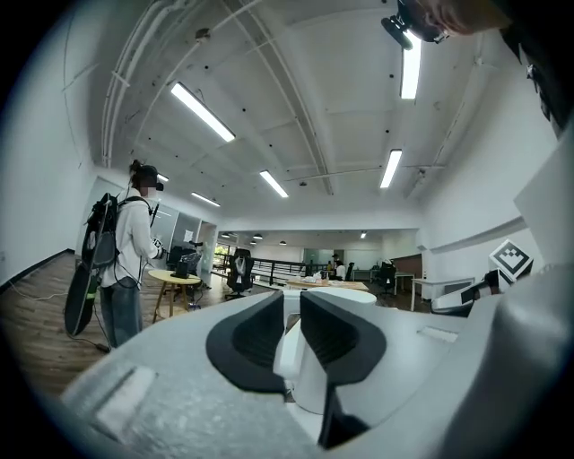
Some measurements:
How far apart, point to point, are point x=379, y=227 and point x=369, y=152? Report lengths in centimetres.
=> 212.0 centimetres
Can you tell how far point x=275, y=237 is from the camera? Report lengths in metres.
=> 6.189 metres
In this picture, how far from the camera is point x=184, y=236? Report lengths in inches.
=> 176.8 inches
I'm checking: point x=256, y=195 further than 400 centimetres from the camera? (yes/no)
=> Yes
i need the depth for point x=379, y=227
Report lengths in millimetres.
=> 3508 millimetres
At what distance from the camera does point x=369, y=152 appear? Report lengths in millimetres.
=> 2459 millimetres
